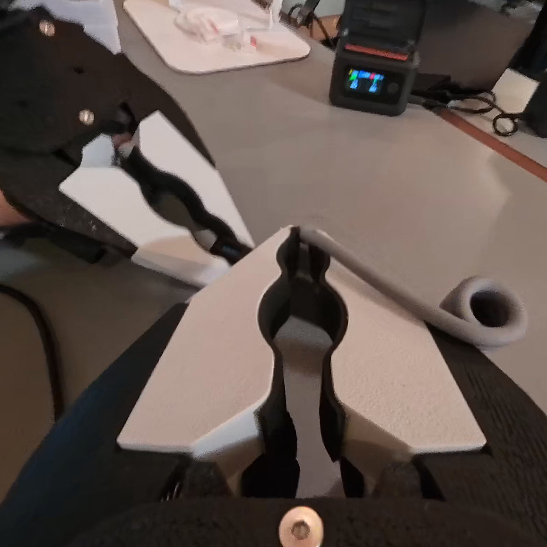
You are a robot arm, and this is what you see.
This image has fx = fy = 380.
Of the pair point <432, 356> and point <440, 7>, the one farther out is point <440, 7>.
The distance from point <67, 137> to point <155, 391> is 5.5 inches.
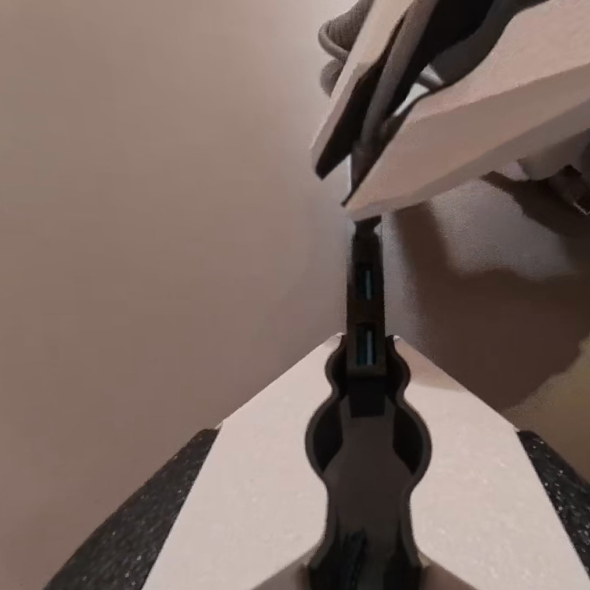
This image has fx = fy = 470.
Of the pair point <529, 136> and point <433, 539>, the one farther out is point <529, 136>.
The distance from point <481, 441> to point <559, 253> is 4.2 inches.
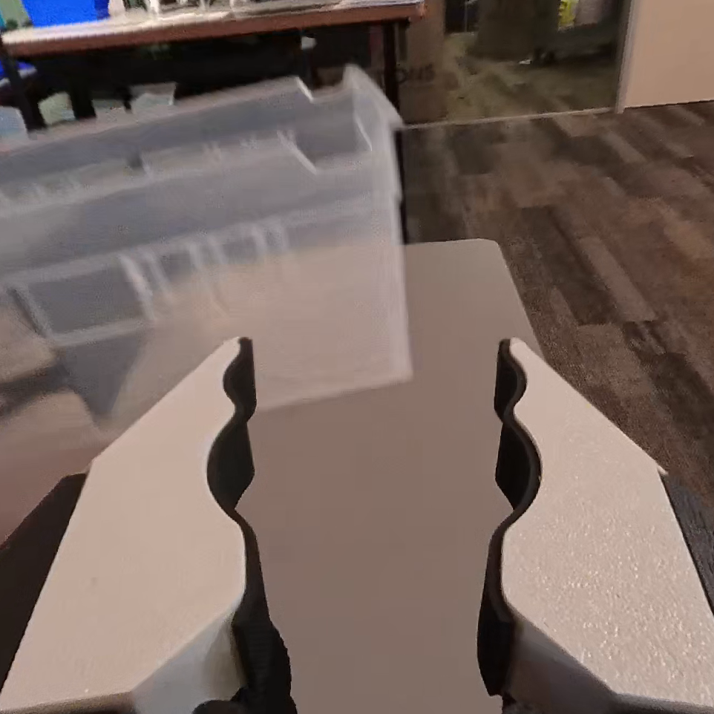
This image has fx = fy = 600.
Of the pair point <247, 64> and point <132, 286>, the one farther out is point <247, 64>.
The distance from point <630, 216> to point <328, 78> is 54.2 inches.
